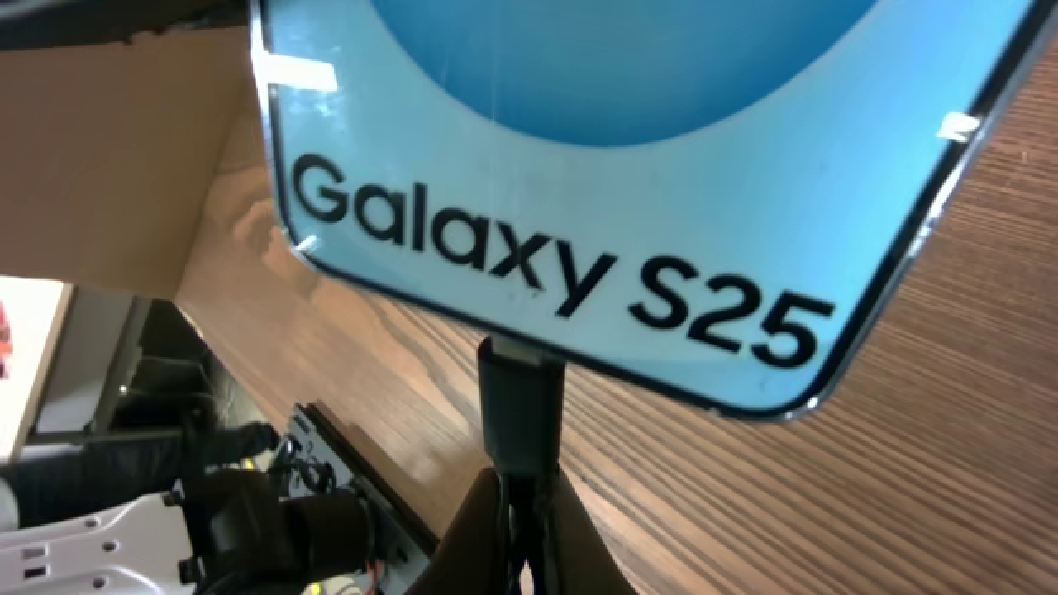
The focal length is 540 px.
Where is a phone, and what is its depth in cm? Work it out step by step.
Location: (637, 179)
Edge pixels: (278, 209), (941, 209)
Size in pixels = 941 - 278 = 663 px
Real size ≈ 7.2 cm
Depth = focal length · real size / size in pixels = 540 · 7.2 / 663 = 5.9 cm
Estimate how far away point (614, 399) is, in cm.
33.9
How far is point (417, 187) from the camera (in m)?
0.062
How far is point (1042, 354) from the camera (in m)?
0.224
